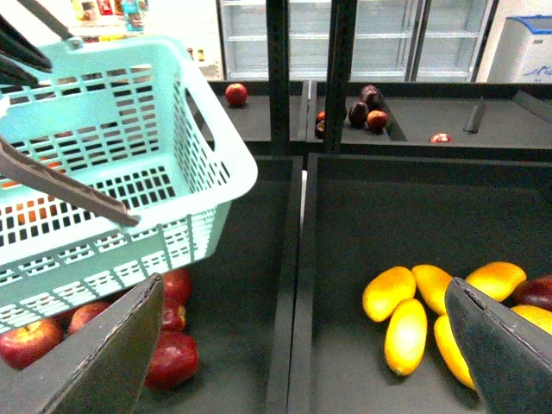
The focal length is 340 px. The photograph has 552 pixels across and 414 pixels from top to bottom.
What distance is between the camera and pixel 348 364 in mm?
491

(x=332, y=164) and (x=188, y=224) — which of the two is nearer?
(x=188, y=224)

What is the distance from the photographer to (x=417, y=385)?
0.469m

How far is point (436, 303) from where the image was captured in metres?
0.557

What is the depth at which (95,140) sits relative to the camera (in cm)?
51.3

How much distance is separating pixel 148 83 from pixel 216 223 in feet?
0.848

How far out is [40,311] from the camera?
364mm

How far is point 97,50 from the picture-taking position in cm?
43.8

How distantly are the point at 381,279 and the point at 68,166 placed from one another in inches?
21.01

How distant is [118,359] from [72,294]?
1.180 ft

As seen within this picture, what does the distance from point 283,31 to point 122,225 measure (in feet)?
2.320

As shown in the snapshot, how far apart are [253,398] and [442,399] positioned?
10.00 inches

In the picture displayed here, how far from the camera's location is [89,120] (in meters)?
0.493

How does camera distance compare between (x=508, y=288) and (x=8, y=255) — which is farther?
(x=508, y=288)

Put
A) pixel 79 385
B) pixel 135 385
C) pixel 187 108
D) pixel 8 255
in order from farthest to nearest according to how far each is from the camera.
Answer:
pixel 187 108 > pixel 8 255 > pixel 135 385 > pixel 79 385

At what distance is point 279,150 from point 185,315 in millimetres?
551

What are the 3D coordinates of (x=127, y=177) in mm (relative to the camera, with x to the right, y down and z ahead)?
(-238, -54, 547)

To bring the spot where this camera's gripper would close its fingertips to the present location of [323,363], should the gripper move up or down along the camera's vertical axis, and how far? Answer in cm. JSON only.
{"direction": "down", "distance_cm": 19.7}

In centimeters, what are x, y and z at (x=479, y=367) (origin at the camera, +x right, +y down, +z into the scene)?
(5.2, 4.0, 8.7)

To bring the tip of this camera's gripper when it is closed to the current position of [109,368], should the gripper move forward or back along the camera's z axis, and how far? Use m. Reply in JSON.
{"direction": "back", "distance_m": 0.028}

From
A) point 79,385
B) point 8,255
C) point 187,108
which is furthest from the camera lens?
point 187,108

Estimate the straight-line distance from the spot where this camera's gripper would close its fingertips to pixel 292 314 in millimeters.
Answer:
451

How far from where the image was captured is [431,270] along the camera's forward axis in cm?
61.1

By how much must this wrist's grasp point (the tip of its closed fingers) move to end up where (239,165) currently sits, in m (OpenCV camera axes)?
(-0.044, -0.068, 0.239)

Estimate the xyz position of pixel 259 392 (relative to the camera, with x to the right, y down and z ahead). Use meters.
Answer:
(-0.023, 0.244, 0.458)

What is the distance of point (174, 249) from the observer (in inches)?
15.88

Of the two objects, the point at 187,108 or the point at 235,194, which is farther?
the point at 187,108
